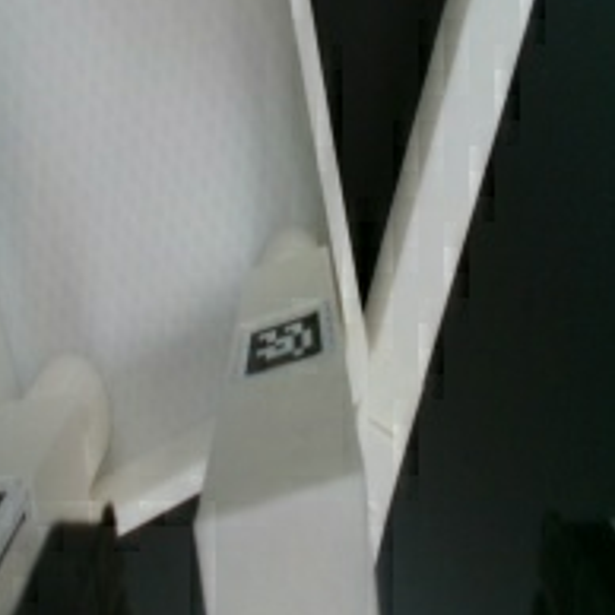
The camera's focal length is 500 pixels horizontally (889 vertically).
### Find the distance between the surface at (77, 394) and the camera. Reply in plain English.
The camera is 20.3cm from the surface at (77, 394).

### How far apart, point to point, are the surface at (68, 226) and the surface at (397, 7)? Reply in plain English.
approx 14.6cm

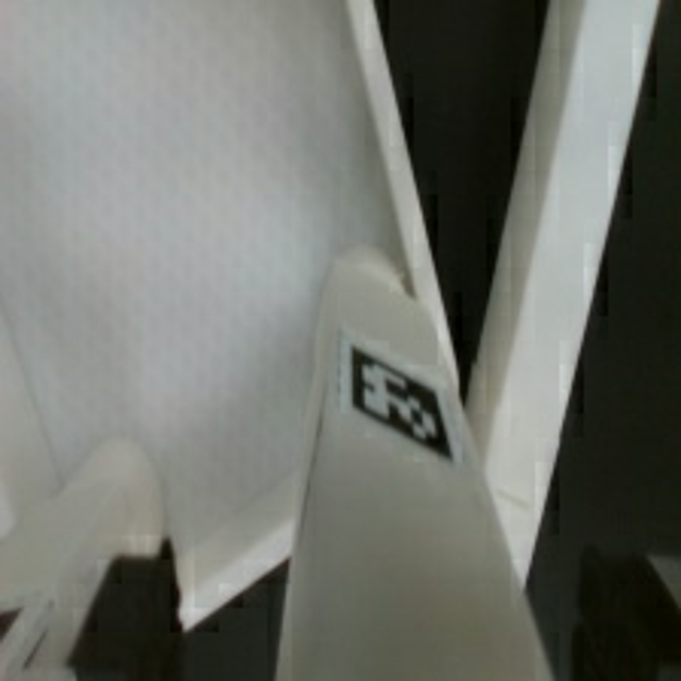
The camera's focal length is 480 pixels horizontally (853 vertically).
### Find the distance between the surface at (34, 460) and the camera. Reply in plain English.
The camera is 18.3cm from the surface at (34, 460).

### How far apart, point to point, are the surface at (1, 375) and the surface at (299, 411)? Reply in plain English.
approx 10.8cm

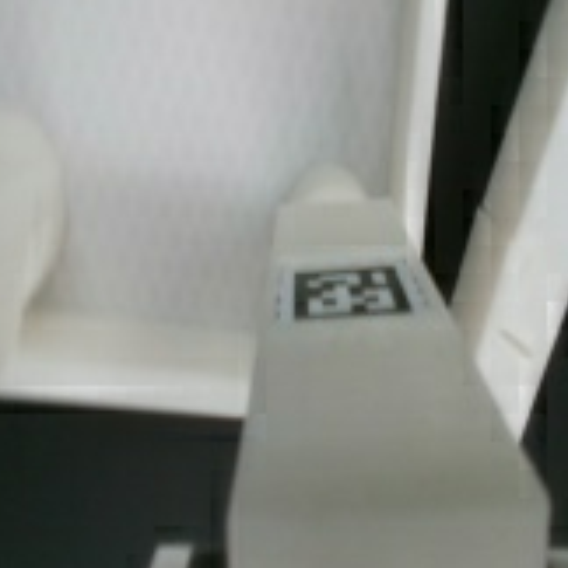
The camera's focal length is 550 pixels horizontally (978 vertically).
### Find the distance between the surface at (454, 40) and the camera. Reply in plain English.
The camera is 17.8cm from the surface at (454, 40).

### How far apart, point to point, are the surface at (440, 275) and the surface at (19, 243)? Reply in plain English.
approx 12.9cm

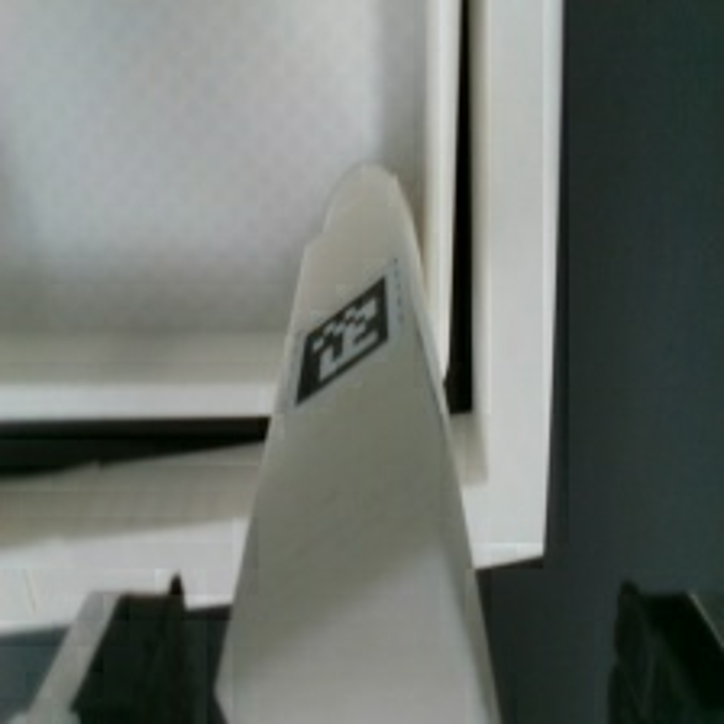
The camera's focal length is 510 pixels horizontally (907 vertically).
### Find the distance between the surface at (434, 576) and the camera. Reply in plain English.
The camera is 6.0cm from the surface at (434, 576).

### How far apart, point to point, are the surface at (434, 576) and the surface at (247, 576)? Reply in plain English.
approx 3.0cm

